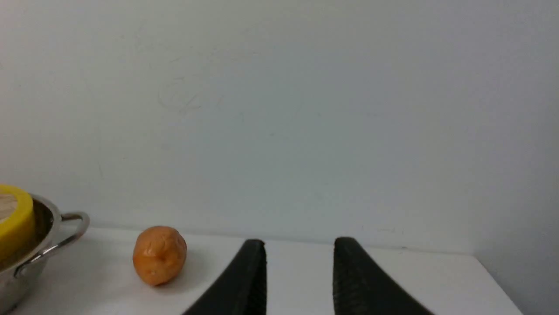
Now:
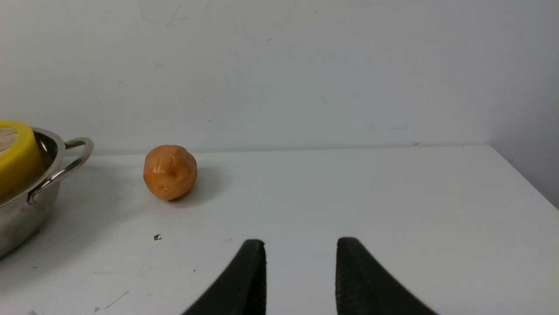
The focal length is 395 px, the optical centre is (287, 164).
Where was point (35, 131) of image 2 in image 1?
[34, 199]
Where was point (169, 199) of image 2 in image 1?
[155, 284]
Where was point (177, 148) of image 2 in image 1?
[170, 232]
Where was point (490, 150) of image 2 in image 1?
[474, 262]
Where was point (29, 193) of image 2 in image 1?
[17, 267]
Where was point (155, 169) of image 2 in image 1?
[146, 252]
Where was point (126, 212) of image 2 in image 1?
[109, 293]
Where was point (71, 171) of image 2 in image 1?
[63, 247]
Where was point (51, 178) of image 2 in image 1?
[43, 253]
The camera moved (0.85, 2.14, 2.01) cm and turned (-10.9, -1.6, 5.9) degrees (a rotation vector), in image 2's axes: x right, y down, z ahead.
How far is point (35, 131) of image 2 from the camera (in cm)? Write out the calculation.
Same point in image 1: (34, 199)
Lens distortion: small
Without the rotation = (34, 199) rotated by (10.9, 1.6, -5.9) degrees = (51, 149)
Parallax in y = 149 - 131 = 18 px
Pixels from centre = 149 - 164 = -15 px
Depth = (focal length * move down - pixels from centre * move ahead) / parallax = (395 * 2.14 - (-15) * 2.01) / 18 = (845.3 - (-30.15)) / 18 = 875.45 / 18 = 48.6 cm
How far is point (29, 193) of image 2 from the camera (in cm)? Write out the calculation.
Same point in image 1: (17, 267)
Lens distortion: small
Without the rotation = (17, 267) rotated by (10.9, 1.6, -5.9) degrees = (50, 214)
Parallax in x = 50 - 29 = 21 px
Pixels from centre = 50 - 287 = -237 px
Depth = (focal length * move right - pixels from centre * move ahead) / parallax = (395 * 0.85 - (-237) * 2.01) / 21 = (335.75 - (-476.37)) / 21 = 812.12 / 21 = 38.7 cm
